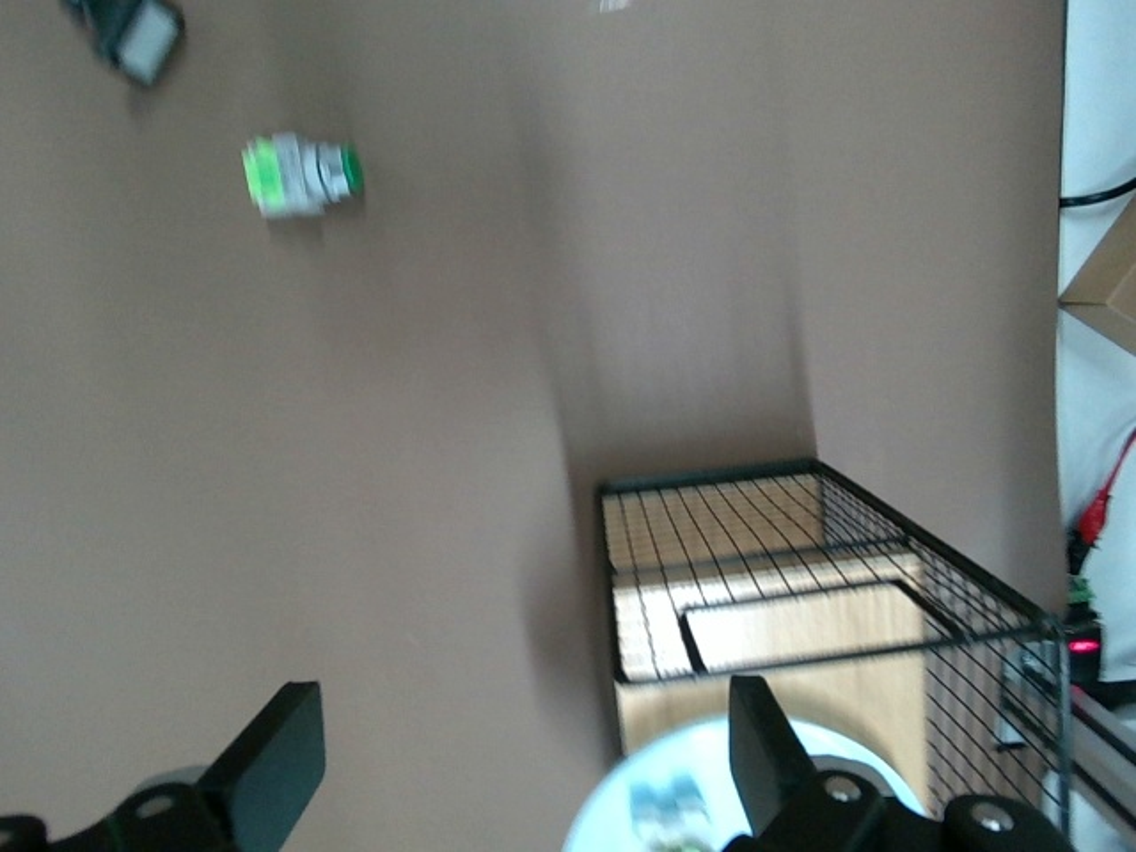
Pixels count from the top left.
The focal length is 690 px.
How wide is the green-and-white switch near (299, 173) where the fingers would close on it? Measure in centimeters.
4.6 cm.
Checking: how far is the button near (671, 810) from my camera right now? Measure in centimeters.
33.0 cm.
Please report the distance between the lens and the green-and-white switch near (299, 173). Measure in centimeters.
41.7 cm.
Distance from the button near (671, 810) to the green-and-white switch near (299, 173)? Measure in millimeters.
412 mm.
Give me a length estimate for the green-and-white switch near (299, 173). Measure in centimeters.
6.8 cm.
